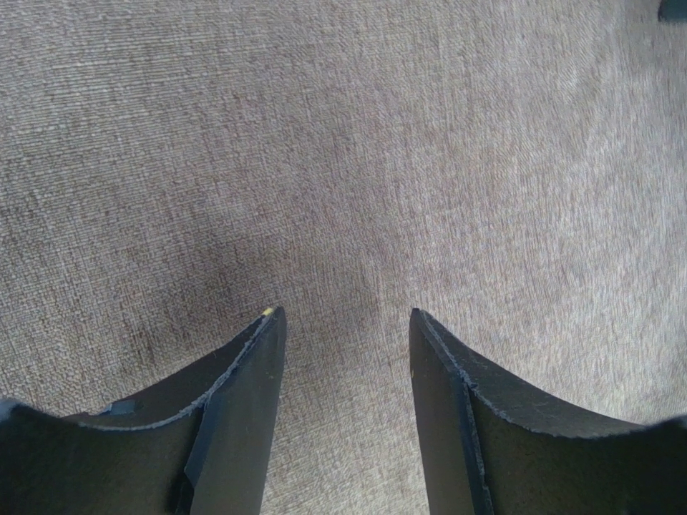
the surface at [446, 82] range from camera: 16.8 centimeters.
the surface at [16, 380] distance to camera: 12.6 centimeters.
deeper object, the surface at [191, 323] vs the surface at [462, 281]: The surface at [462, 281].
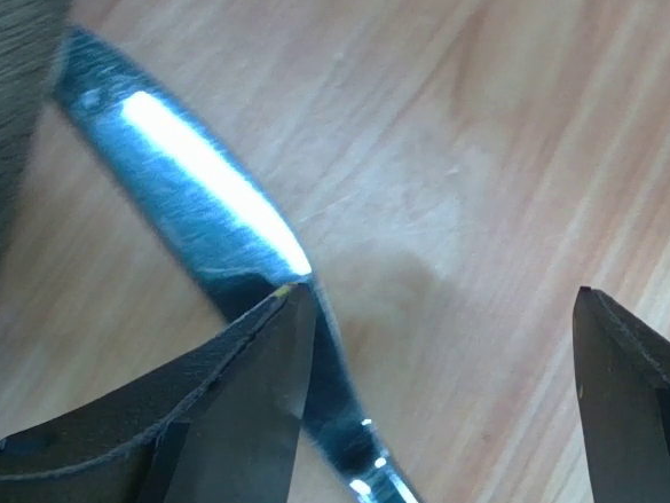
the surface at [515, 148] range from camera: 18.3 centimeters.
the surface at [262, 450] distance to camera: 11.5 centimeters.
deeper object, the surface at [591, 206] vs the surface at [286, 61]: The surface at [591, 206].
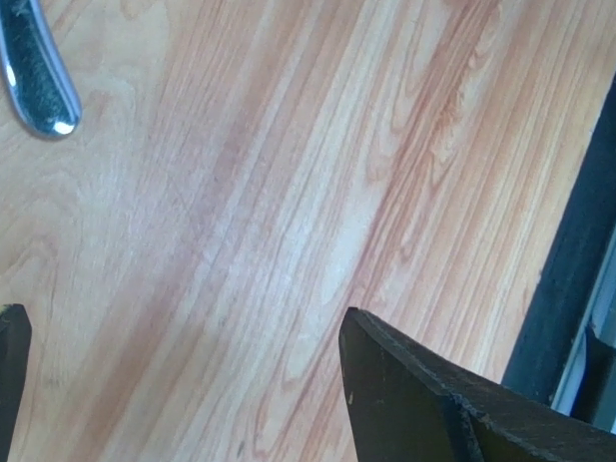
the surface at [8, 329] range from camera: 12.2 centimeters.
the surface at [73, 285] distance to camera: 19.2 centimeters.
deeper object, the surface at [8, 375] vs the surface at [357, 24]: The surface at [357, 24].
